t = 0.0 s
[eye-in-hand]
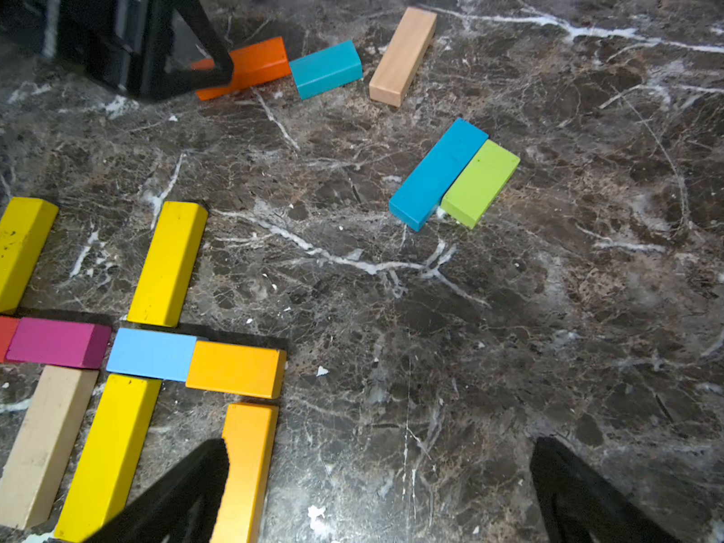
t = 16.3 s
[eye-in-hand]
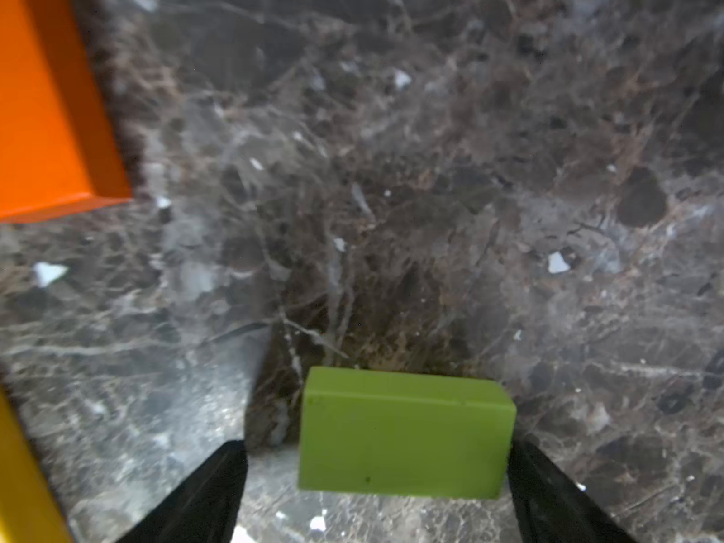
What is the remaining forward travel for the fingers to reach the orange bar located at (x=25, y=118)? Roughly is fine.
12 mm
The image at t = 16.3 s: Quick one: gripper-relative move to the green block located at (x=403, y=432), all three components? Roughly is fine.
Right: 7 mm, up: 17 mm, back: 7 mm
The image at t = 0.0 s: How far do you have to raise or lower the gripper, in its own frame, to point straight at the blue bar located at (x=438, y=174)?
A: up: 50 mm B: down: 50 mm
A
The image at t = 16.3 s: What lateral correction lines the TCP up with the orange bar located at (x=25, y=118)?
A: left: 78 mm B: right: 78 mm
A
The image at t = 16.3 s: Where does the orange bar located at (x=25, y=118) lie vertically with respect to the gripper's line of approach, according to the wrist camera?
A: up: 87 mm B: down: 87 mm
A
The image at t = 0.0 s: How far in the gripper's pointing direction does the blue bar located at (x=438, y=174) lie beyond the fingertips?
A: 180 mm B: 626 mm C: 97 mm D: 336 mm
A
